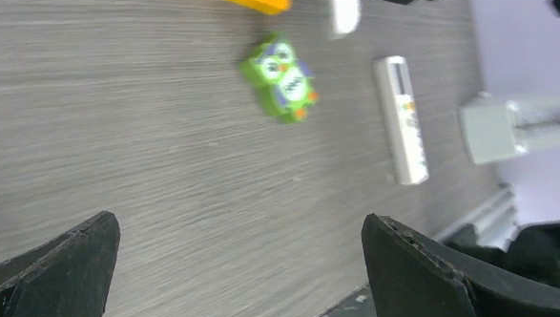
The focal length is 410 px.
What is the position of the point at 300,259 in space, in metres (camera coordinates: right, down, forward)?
(0.018, 0.090, 0.368)

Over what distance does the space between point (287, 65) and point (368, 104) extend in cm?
15.1

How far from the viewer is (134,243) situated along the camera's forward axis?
0.260m

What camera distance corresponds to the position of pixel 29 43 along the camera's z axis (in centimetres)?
22.7

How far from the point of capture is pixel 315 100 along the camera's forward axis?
40.3 cm

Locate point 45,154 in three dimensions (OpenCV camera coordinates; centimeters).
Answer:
(-13.4, -0.2, 22.7)

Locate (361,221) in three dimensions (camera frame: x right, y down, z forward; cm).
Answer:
(8.5, 6.6, 43.8)

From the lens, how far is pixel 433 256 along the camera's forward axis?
0.102 m

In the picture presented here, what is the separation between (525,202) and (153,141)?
0.726 m

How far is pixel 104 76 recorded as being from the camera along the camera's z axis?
0.256 m

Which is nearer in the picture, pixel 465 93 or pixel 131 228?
pixel 131 228

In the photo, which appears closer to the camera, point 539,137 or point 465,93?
point 539,137

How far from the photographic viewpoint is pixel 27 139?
0.221 m

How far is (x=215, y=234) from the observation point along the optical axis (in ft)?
1.001

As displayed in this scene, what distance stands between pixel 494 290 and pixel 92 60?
24.9 centimetres

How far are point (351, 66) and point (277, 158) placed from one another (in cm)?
15.8

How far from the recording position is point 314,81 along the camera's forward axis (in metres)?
0.405

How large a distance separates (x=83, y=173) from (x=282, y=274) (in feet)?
0.613

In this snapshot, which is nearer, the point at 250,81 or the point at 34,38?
the point at 34,38

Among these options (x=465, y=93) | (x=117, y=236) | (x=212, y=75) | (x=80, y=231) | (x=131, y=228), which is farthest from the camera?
(x=465, y=93)

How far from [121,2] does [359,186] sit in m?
0.288

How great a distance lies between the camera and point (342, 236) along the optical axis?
0.413 meters

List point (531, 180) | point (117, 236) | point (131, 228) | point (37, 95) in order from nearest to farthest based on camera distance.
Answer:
point (117, 236) < point (37, 95) < point (131, 228) < point (531, 180)
